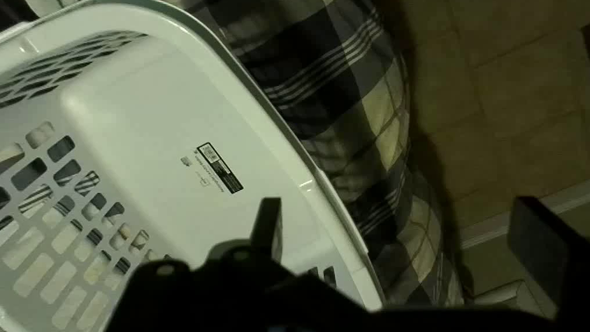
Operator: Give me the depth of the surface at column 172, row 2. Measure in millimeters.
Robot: The surface at column 172, row 2 sits about 548 mm away.
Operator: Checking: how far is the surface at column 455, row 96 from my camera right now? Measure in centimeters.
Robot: I'd say 139.6 cm.
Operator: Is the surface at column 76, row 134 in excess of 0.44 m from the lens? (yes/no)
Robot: yes
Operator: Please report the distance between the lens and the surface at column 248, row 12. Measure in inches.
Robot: 22.4 in from the camera.
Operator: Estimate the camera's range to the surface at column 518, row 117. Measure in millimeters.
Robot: It's 1436 mm away.
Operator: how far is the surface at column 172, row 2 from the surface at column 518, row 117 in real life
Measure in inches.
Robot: ~50.7 in
